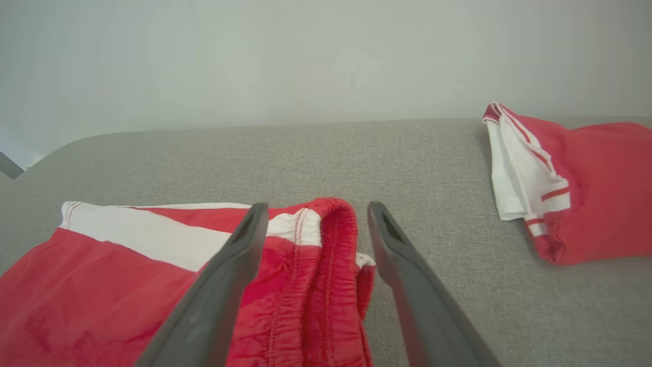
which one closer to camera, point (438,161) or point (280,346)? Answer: Point (280,346).
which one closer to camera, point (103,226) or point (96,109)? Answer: Point (103,226).
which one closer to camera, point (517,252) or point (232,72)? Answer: Point (517,252).
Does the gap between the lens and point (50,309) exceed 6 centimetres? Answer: Yes.
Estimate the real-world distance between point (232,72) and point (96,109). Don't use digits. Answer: Forty centimetres.
